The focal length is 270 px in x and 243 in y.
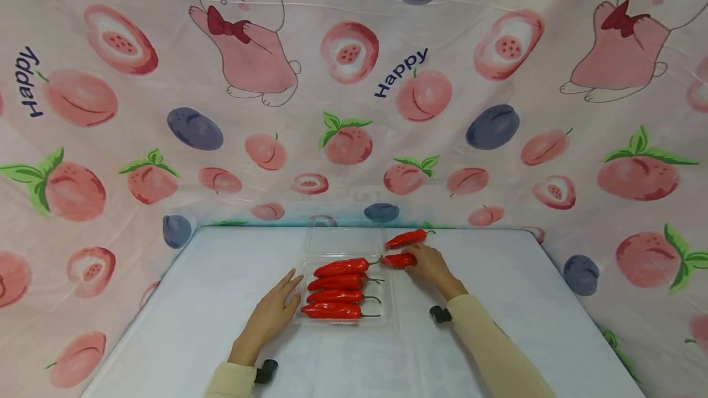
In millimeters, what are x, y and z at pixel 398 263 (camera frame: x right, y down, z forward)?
(112, 172, 648)

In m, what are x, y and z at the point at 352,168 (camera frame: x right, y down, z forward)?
(0.001, -0.082, 0.626)

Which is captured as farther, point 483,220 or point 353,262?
point 483,220

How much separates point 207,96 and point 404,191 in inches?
18.96

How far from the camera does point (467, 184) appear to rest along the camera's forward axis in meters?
0.657

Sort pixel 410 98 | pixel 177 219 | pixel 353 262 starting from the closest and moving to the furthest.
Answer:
pixel 410 98
pixel 353 262
pixel 177 219

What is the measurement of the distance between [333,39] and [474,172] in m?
0.436

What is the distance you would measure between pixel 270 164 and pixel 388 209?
1.130 ft

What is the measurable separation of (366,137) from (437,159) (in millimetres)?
168

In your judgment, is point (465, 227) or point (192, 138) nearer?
point (192, 138)

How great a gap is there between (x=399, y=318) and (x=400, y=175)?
1.170 feet

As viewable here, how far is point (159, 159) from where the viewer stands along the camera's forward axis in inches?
23.59

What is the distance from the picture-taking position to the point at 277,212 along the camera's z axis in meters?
0.769

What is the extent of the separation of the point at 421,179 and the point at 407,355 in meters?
0.414

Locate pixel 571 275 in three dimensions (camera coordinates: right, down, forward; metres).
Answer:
(0.522, 0.198, 0.632)

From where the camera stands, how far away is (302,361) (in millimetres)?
513

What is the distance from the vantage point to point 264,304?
512 mm

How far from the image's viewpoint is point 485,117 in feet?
1.710

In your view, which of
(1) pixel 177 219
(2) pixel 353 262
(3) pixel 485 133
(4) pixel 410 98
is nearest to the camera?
(4) pixel 410 98

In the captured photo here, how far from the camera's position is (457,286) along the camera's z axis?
1.777 feet

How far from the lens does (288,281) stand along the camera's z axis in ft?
1.884

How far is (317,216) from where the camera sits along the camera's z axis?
2.620ft
